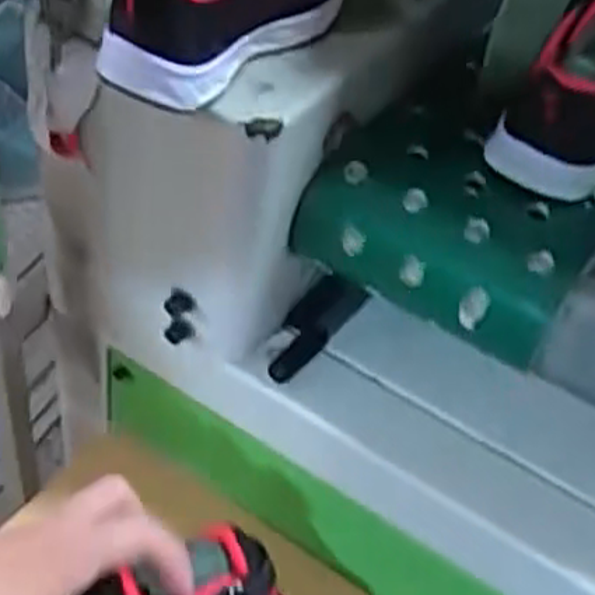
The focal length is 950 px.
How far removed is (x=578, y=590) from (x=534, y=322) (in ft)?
0.47

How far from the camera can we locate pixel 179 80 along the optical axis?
16.42 inches

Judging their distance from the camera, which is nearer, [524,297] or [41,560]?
[41,560]

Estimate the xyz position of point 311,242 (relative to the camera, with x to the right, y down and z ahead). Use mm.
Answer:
(7, -29, 510)

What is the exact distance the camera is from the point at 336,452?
1.789ft

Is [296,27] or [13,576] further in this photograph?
[296,27]

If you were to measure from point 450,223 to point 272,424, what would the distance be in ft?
0.54

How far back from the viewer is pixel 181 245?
52.4 centimetres

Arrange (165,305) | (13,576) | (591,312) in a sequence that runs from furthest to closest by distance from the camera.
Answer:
(165,305) > (591,312) > (13,576)

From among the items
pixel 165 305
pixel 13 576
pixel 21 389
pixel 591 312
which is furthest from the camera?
pixel 21 389

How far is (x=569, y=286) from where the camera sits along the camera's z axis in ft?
1.55

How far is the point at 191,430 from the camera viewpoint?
24.08 inches

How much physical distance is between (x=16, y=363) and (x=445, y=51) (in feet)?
1.18

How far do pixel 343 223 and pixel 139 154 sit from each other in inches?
4.33

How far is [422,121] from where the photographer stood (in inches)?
21.95

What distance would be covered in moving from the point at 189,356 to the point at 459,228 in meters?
0.18

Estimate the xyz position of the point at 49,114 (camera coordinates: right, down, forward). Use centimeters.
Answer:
(-13.0, -9.6, 49.0)

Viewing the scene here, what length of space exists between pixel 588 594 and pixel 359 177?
24.4 centimetres

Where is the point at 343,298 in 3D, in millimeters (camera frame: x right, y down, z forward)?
(26, 1, 549)

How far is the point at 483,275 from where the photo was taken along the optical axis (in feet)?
1.56

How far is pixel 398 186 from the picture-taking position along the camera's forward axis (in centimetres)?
50.8

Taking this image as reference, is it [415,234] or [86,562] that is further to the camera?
[415,234]

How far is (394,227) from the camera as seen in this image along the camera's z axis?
19.11 inches
